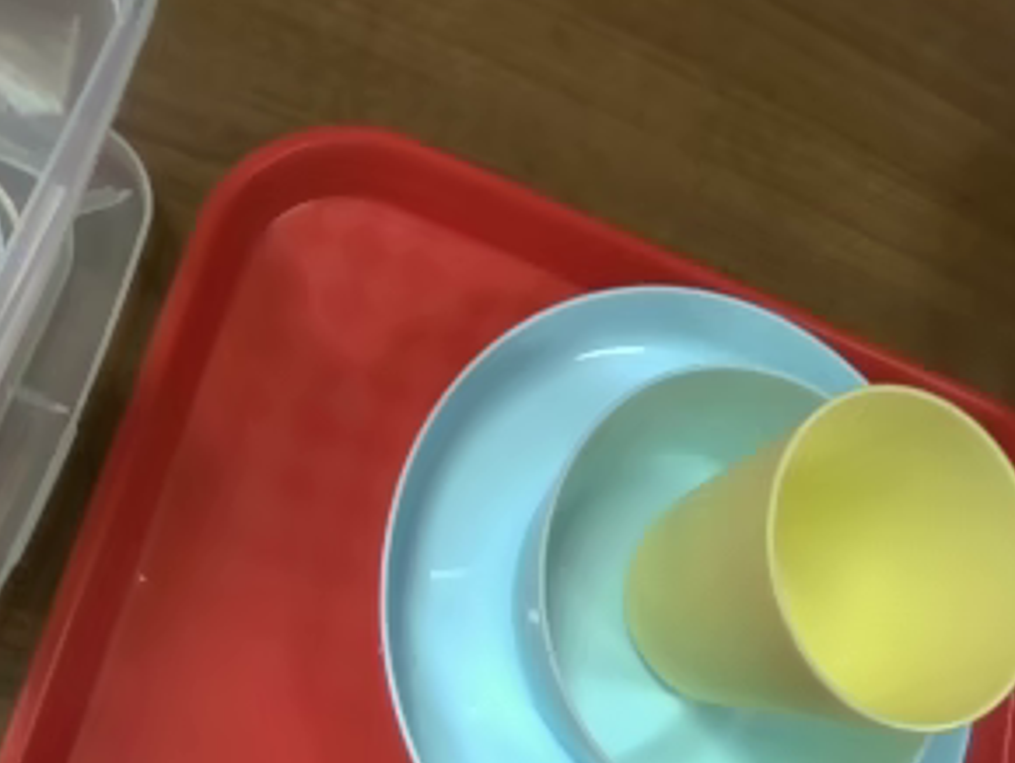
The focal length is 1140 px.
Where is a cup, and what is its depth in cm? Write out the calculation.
Location: (838, 572)
Endpoints: (819, 714), (862, 391)
Size in pixels = √((862 − 819)² + (714 − 391)²) = 326 px
Physical size ≈ 7.2 cm
Distance = focal length × physical size / size in pixels = 1140 × 7.2 / 326 = 25.2 cm
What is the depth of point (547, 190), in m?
0.35
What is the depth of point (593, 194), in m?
0.35
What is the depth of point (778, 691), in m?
0.25
